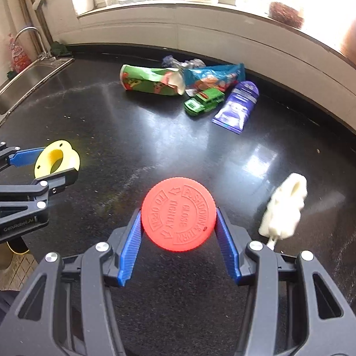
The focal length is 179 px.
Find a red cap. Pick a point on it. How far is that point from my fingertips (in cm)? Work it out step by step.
Where the fingertips would meet: at (181, 218), depth ≈ 12.9 cm
Red cap: at (178, 218), depth ≈ 11.3 cm
Ahead = object depth − fingertip depth = 11.3 − 12.9 = -1.6 cm
Right of the fingertips ≈ -0.2 cm
Down from the fingertips ≈ -0.5 cm
Total distance = √(ahead² + right² + down²) = √((-1.6)² + (-0.2)² + (-0.5)²) = 1.7 cm
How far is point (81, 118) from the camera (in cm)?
32.1
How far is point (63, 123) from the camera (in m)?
0.317
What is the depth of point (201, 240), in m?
0.108
